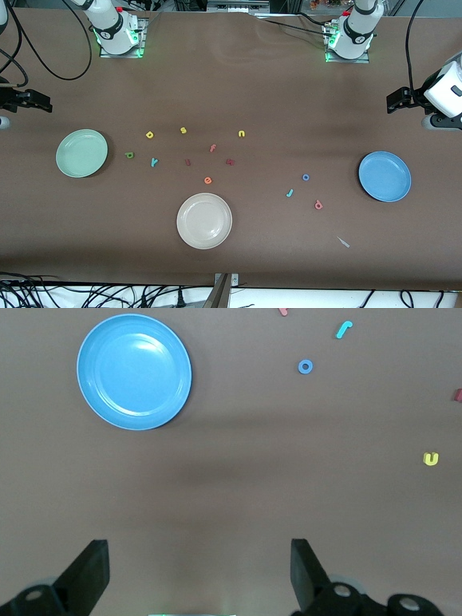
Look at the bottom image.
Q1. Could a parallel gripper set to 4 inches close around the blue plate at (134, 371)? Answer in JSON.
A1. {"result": false}

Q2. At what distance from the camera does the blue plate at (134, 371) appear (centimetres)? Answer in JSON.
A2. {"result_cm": 54.7}

